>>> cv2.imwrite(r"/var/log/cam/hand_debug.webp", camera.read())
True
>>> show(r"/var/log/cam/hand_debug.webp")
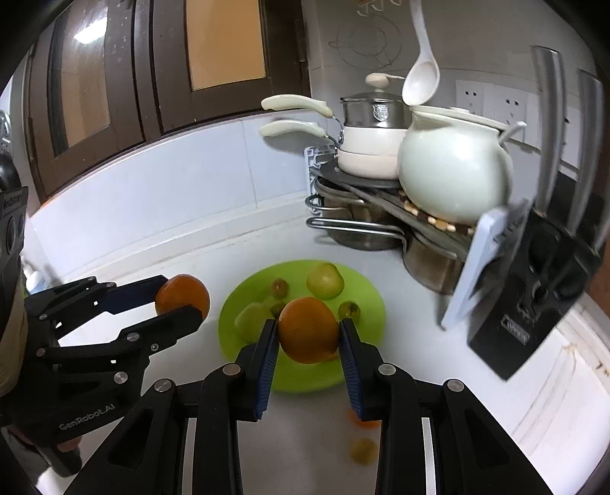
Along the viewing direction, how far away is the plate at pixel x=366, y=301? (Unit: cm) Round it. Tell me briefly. Maybe 31 centimeters.
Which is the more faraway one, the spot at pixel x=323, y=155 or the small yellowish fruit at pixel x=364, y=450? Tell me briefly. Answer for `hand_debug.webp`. The spot at pixel x=323, y=155 is deeper.
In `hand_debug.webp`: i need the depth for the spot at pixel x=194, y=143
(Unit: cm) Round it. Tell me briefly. The spot at pixel x=194, y=143 sits about 38 centimeters away.
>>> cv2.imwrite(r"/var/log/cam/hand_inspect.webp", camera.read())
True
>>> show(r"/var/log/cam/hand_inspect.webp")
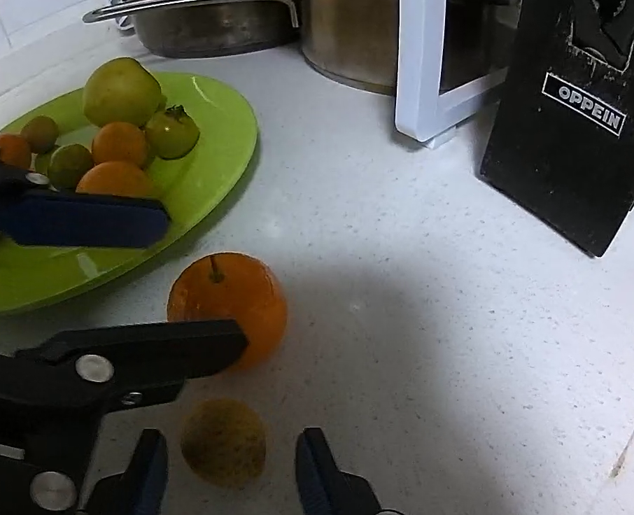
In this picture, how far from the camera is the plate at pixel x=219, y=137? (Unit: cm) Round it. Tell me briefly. The plate at pixel x=219, y=137 sits about 22 centimeters away.
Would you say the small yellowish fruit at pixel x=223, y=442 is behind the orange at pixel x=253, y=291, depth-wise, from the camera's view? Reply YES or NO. NO
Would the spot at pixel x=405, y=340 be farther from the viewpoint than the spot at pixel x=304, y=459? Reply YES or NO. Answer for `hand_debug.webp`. YES
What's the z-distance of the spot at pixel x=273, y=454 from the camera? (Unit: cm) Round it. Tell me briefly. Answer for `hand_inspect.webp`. Around 13 centimeters.
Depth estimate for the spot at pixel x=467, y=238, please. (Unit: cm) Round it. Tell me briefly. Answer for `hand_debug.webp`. Around 22 centimeters.
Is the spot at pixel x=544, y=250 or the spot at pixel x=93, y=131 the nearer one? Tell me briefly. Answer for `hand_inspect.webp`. The spot at pixel x=544, y=250.
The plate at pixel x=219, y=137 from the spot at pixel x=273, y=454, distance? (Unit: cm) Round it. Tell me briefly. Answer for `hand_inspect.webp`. The distance is about 17 centimeters.
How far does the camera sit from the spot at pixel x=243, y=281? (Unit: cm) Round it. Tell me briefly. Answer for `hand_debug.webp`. About 35 centimeters from the camera.
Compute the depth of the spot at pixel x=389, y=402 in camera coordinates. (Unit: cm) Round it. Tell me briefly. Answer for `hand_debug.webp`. Looks like 6 centimeters.
